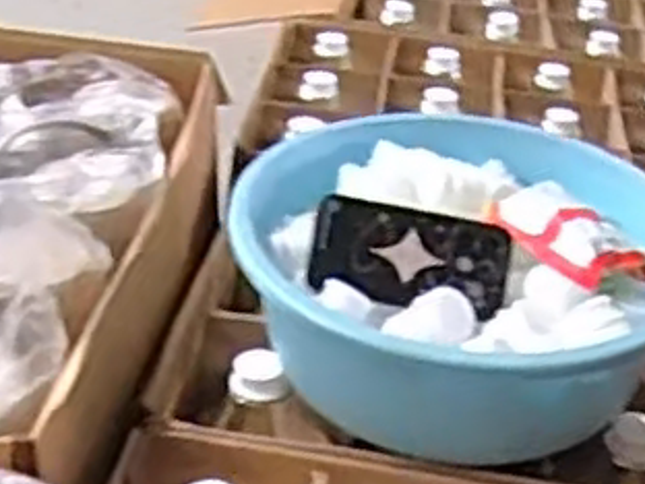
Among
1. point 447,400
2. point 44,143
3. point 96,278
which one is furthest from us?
point 44,143

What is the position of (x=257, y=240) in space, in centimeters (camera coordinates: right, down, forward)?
(-4.7, -0.1, 93.3)

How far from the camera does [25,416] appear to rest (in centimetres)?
85.9

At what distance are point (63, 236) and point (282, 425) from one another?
0.757 feet

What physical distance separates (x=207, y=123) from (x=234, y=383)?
1.381 feet

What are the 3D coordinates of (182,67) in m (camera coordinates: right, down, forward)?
(-0.146, -0.183, 1.340)

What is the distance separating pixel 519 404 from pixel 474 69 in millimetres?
822

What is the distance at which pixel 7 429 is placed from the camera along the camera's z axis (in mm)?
836

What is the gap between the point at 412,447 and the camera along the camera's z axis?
92.4 centimetres

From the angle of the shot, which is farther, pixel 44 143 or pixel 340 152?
pixel 44 143

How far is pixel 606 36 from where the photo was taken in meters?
1.72

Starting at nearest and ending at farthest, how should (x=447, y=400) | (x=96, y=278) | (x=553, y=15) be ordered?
(x=447, y=400)
(x=96, y=278)
(x=553, y=15)

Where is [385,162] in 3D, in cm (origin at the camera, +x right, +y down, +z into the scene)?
(5.1, -6.5, 103.1)

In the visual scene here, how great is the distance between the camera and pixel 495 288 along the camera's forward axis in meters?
0.95

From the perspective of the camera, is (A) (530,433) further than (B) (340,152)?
No

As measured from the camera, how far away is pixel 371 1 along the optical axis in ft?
5.79

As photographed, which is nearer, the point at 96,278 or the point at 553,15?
the point at 96,278

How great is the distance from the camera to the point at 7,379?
2.914ft

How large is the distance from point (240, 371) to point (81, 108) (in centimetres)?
37.4

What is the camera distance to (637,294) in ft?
3.13

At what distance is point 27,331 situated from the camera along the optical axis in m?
0.93

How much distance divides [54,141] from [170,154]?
10.7 cm

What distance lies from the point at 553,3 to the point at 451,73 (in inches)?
13.56
